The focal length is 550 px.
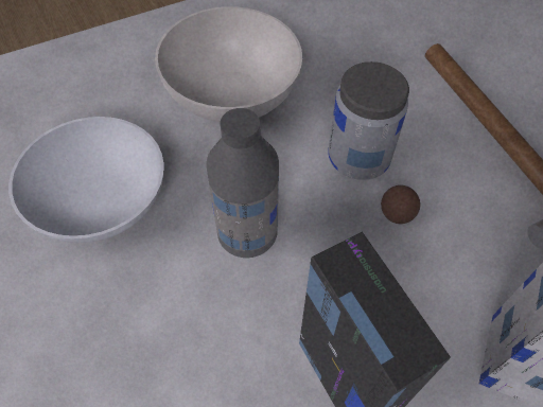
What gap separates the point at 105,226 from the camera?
21.95 inches

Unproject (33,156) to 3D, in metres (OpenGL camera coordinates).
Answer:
(-0.236, 0.047, -0.565)

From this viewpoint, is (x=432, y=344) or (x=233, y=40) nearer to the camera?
(x=432, y=344)

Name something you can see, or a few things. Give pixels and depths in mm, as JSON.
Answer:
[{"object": "jar", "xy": [367, 120], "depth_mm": 510}, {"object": "bottle", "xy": [244, 186], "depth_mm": 441}, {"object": "ball", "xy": [400, 204], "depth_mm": 534}]

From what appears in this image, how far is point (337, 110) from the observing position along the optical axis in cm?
53.0

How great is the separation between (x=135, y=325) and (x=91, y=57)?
0.355 m

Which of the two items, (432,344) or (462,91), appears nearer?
(432,344)

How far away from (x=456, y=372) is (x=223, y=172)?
0.893 feet

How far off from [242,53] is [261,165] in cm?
28.4

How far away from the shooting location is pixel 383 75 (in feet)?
1.703

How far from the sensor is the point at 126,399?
0.475m

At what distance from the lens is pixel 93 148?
1.953 ft

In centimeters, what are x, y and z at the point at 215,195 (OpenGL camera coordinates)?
(-4.6, 0.7, -46.7)

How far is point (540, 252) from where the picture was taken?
54.6cm

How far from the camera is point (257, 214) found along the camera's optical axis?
478 millimetres

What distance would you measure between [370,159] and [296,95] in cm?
15.1

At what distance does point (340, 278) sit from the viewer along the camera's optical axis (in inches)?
13.43
